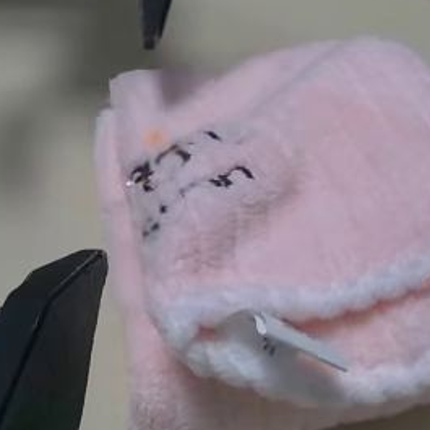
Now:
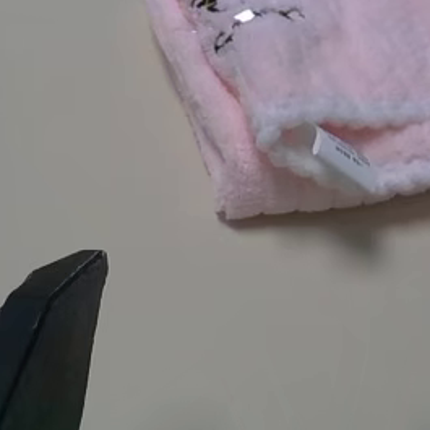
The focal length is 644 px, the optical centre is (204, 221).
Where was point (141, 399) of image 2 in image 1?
out of view
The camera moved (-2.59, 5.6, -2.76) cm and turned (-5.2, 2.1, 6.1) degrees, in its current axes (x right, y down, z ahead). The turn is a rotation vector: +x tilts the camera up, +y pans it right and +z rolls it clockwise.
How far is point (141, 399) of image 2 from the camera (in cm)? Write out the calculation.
Match in image 1: out of view, so can't triangulate
Depth ≈ 17.9 cm
